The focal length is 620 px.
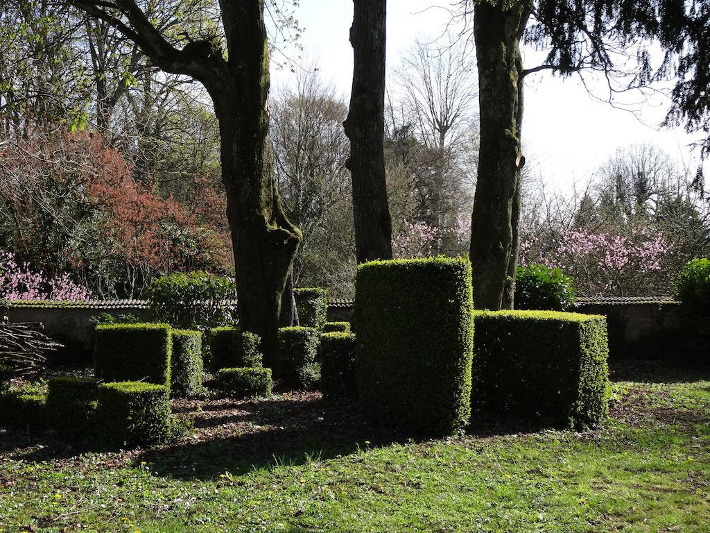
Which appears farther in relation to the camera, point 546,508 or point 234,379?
point 234,379

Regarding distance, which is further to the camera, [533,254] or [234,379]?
[533,254]

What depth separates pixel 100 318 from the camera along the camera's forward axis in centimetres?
1088

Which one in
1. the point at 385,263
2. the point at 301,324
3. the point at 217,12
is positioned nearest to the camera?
the point at 385,263

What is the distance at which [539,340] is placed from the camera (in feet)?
22.5

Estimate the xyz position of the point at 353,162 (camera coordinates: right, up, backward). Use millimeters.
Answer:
(-16, 1592, -9453)

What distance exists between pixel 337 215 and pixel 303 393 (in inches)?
478

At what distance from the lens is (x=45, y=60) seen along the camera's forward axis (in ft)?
38.9

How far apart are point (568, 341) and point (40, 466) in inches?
207

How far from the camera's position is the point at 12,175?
1061 cm

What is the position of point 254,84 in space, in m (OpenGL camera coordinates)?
(-1.50, 2.73, -9.29)

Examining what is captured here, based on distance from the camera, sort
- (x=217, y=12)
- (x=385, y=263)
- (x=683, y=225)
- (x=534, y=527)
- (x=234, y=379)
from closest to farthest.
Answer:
(x=534, y=527)
(x=385, y=263)
(x=234, y=379)
(x=217, y=12)
(x=683, y=225)

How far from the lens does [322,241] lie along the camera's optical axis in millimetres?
20562

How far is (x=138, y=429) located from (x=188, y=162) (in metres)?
17.0

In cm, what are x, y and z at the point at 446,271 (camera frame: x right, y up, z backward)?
(91, -4, -617)

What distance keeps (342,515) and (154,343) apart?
11.7ft

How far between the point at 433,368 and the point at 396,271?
105cm

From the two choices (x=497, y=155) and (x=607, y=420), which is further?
(x=497, y=155)

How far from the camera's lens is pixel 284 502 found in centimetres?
437

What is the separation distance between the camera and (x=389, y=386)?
6.42 meters

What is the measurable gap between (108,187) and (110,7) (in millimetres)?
8101

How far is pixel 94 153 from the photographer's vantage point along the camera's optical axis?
17000mm

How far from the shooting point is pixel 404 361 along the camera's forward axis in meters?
6.30
